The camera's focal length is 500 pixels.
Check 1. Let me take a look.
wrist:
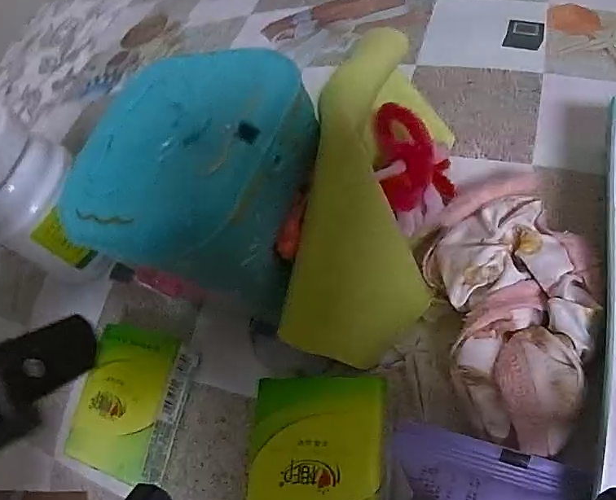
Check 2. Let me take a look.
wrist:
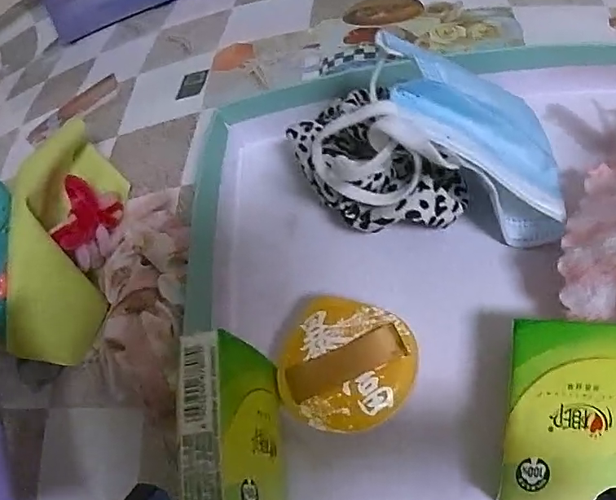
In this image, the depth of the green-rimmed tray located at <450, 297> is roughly 19.2 centimeters.
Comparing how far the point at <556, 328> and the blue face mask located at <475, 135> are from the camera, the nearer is the point at <556, 328>.
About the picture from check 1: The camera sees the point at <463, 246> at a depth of 17.0 centimeters.
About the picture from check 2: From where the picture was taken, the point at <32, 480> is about 21.0 centimeters away.
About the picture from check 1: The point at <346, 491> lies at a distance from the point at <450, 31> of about 23.7 centimeters.
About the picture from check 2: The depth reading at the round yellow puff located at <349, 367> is 17.0 centimeters.
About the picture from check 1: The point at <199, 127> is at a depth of 14.7 centimeters.
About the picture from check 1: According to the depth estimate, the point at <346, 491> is 14.1 centimeters from the camera.
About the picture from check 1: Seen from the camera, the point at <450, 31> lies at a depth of 25.4 centimeters.
